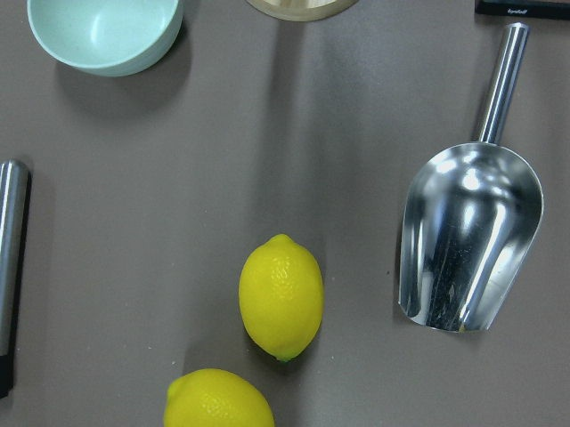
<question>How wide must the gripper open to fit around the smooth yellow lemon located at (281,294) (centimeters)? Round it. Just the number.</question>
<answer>7</answer>
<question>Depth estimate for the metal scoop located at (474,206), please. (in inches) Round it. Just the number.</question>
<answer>12</answer>
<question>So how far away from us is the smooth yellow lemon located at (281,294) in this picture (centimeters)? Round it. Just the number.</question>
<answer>29</answer>
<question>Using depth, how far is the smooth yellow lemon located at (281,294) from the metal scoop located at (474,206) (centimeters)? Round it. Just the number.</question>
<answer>16</answer>
